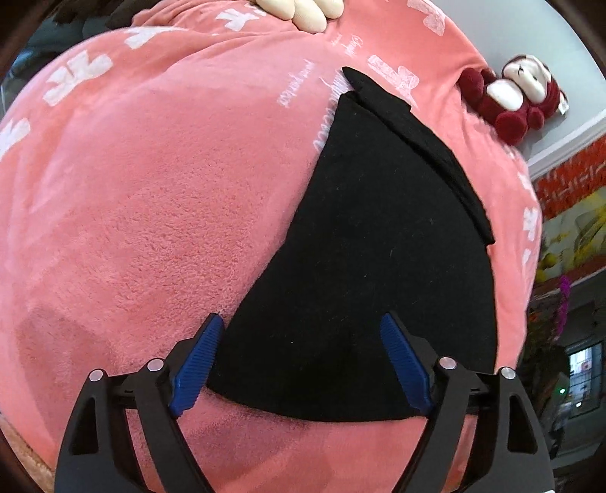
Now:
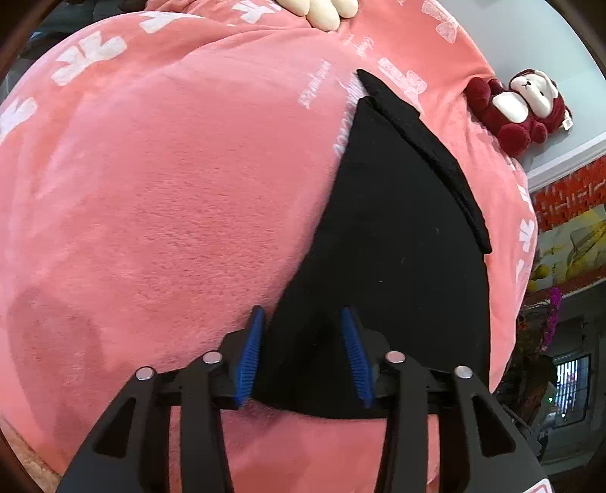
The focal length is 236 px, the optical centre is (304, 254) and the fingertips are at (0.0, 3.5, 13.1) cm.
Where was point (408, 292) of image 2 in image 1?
[397, 285]
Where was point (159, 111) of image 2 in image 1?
[141, 123]
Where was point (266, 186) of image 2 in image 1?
[240, 185]
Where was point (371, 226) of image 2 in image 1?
[352, 218]
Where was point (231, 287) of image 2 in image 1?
[204, 286]
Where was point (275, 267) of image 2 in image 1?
[249, 264]
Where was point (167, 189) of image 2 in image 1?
[145, 195]
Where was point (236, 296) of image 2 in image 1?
[210, 296]
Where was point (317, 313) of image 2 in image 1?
[289, 313]
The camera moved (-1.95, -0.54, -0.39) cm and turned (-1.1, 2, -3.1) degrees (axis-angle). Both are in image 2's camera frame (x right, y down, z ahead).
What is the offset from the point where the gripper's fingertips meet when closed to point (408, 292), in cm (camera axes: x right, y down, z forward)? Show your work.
In image 1: (397, 285)
Lens distortion: too large to triangulate
Estimated depth ≈ 17.3 cm
Right of the camera ≈ 8.3 cm
Down from the camera ≈ 3.0 cm
Offset = (right, down, depth) - fingertips = (8.3, 3.0, 17.3) - (0.0, 3.5, 13.1) = (8.3, -0.5, 4.2) cm
Between the fingers? no
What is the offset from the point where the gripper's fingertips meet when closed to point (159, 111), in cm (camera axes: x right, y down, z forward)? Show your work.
In image 1: (141, 123)
Lens distortion: too large to triangulate
Estimated depth ≈ 12.8 cm
Right of the camera ≈ -10.9 cm
Down from the camera ≈ -10.8 cm
Offset = (right, down, depth) - fingertips = (-10.9, -10.8, 12.8) - (0.0, 3.5, 13.1) = (-10.9, -14.3, -0.3) cm
Between the fingers? no
